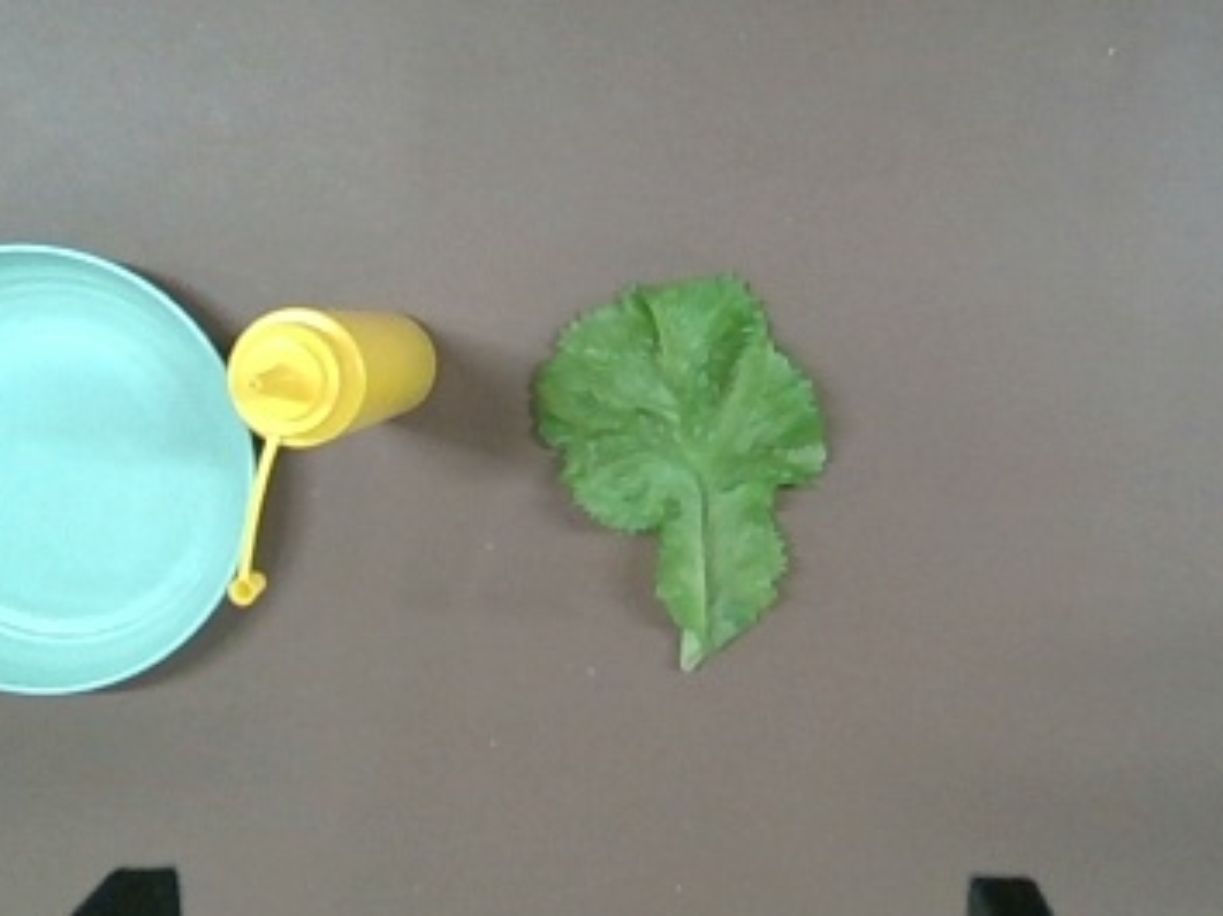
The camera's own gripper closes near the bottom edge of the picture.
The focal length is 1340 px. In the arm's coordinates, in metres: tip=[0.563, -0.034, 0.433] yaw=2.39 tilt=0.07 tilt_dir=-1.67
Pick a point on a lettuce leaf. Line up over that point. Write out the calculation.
Lettuce leaf: at (689, 433)
Going straight down, the gripper lands at: (680, 496)
Error right in the picture ≈ 0.004 m
Error up in the picture ≈ 0.027 m
Picture right, in the arm's axes = (cos(yaw), sin(yaw)) = (cos(2.39), sin(2.39)) = (-0.731, 0.683)
Picture up, in the arm's axes = (-sin(yaw), cos(yaw)) = (-0.683, -0.731)
Move = error right × picture right + error up × picture up = 0.004 × (-0.731, 0.683) + 0.027 × (-0.683, -0.731) = (-0.021, -0.017) m
Target = tip + move = (0.563, -0.034) + (-0.021, -0.017) = (0.542, -0.051) m
Distance to move = √((-0.021)² + (-0.017)²) = 0.027 m
Lined up before moving (within 0.02 m)? 0.027 ≥ 0.02, so no
